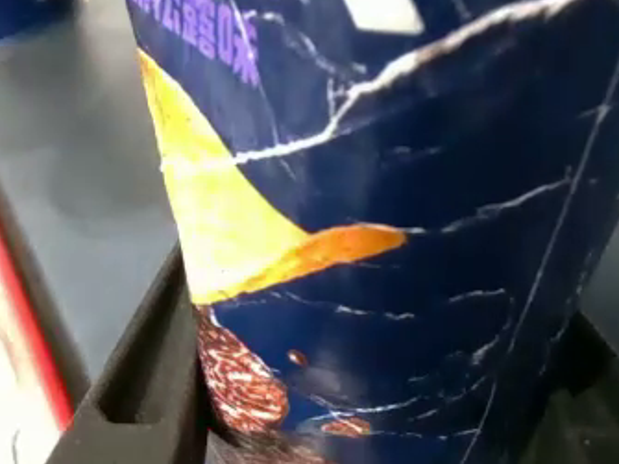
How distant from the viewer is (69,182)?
0.270m

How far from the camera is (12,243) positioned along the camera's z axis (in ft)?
0.800

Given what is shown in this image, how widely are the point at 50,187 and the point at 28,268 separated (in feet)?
0.163

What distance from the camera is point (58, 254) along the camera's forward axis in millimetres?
237

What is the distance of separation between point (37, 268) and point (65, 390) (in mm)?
63

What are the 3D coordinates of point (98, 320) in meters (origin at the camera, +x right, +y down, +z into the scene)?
(-0.074, 0.031, 0.209)

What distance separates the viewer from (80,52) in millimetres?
355

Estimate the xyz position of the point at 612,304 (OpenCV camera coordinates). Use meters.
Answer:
(0.102, 0.024, 0.199)

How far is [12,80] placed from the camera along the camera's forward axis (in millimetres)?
342

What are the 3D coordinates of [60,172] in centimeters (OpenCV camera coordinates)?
(-11.5, -2.7, 27.5)

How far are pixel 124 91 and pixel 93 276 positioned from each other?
5.13 inches

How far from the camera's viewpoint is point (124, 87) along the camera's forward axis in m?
0.321

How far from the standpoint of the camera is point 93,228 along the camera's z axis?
0.246 meters

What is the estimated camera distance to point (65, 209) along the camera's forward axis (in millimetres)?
256

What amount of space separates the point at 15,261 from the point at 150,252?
0.055 meters

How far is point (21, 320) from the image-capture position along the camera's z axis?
0.213 metres
